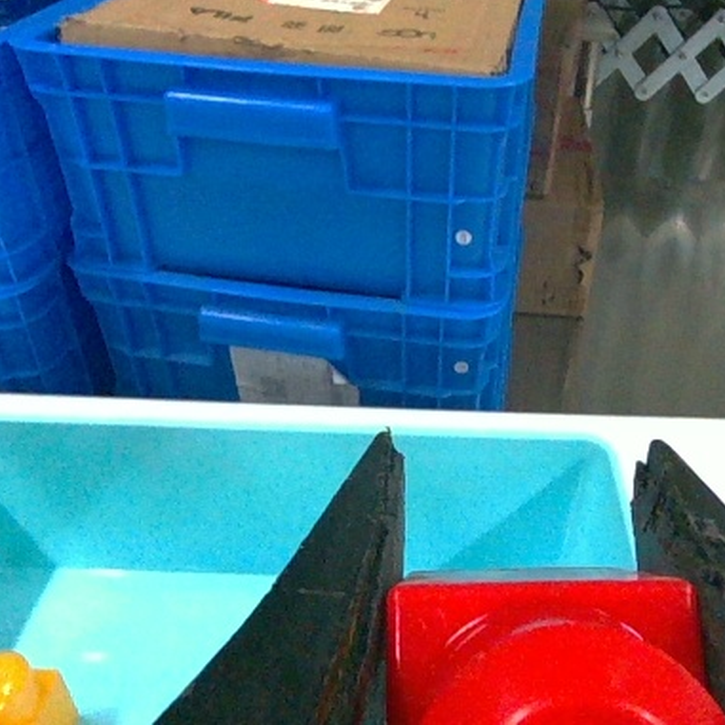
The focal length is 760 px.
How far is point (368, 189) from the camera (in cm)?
47.5
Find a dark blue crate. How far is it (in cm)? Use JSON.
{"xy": [172, 326], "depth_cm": 55.8}
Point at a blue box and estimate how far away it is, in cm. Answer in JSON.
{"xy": [107, 552], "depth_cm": 38.7}
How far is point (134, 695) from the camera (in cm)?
34.1
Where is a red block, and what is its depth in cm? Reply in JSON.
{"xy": [522, 647], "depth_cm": 6.6}
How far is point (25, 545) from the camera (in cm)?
38.2
